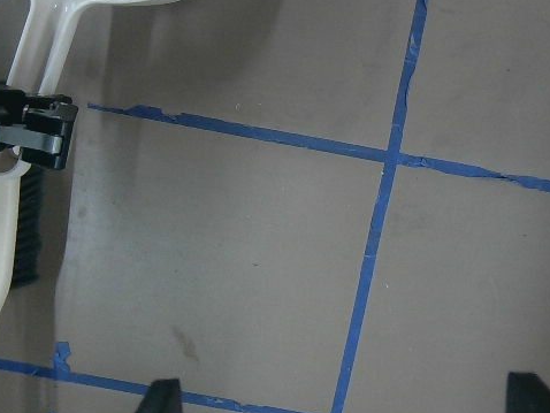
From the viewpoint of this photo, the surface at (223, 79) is 16.5 inches away.
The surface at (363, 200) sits 17.0 inches from the camera.
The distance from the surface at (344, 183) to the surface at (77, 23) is 9.5 inches.
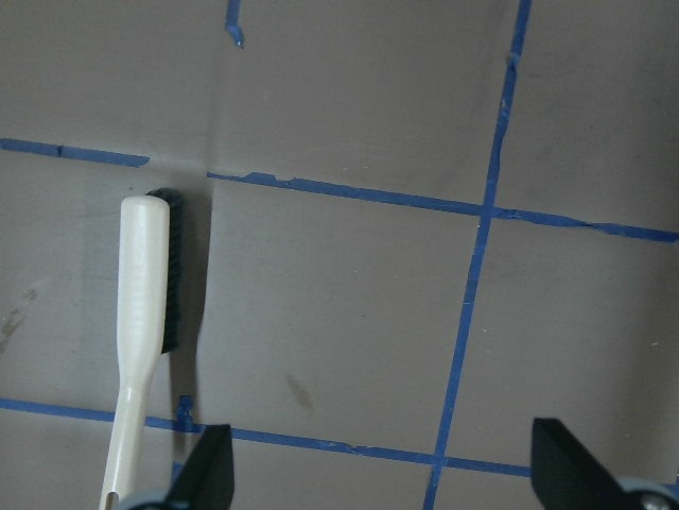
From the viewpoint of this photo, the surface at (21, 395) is 18.0 inches away.
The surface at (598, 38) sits 16.1 inches from the camera.
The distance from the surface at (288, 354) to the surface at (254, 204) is 5.5 inches.
